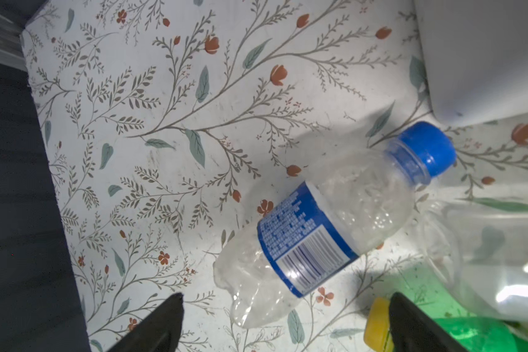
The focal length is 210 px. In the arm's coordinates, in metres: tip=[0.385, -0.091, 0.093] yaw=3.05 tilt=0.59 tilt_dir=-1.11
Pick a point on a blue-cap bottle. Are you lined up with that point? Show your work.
Blue-cap bottle: pixel (319, 226)
Where the gripper would land: (299, 282)
Error right in the picture ≈ 0.012 m
Error up in the picture ≈ 0.030 m
Picture right, in the arm's axes = (cos(yaw), sin(yaw)) = (cos(3.05), sin(3.05)) = (-0.996, 0.091)
Picture up, in the arm's axes = (-sin(yaw), cos(yaw)) = (-0.091, -0.996)
Move = error right × picture right + error up × picture up = 0.012 × (-0.996, 0.091) + 0.030 × (-0.091, -0.996) = (-0.015, -0.029) m
Goal = tip + move = (0.385, -0.091) + (-0.015, -0.029) = (0.370, -0.120) m
Distance to move = √((-0.015)² + (-0.029)²) = 0.033 m
Lined up (within 0.02 m)? 0.033 ≥ 0.02, so no
